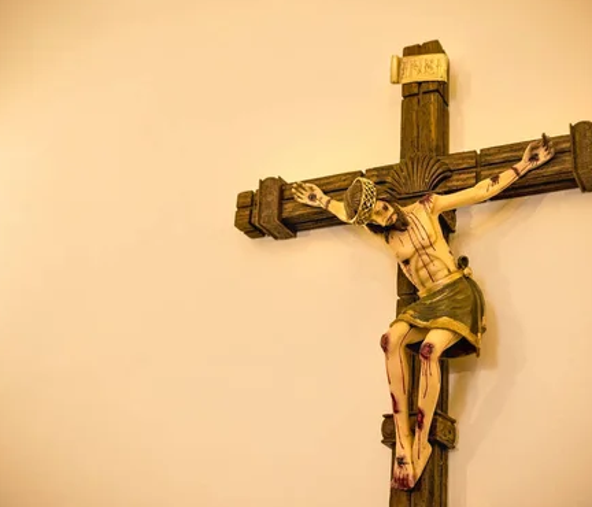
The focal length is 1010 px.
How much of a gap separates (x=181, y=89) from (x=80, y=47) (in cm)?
69

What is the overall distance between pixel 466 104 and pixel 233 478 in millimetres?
1469

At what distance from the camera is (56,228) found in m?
4.06

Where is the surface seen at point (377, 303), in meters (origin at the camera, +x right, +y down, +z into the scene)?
(0.26, 0.16, 3.27)

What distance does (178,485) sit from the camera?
11.0 ft

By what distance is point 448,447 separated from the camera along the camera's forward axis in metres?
2.92

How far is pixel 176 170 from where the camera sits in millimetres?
3886

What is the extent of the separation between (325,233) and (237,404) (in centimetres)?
65

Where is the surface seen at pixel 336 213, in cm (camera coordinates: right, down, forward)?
(13, -13, 319)

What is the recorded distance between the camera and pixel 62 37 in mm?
4541

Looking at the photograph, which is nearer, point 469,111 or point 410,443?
point 410,443

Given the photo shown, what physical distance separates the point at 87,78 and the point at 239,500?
2.03 meters

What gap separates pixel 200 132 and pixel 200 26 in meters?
0.54

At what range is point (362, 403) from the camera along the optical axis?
124 inches

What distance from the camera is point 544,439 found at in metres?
2.88

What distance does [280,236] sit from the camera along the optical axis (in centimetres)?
348

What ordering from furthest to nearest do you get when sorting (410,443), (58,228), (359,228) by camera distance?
(58,228), (359,228), (410,443)

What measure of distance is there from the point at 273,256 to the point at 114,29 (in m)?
1.50

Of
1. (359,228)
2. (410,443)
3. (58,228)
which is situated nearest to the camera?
(410,443)

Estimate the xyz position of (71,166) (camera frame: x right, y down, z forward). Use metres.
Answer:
(-0.92, -0.36, 4.16)

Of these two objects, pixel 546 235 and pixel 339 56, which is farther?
pixel 339 56

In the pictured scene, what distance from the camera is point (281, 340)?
3.38 metres
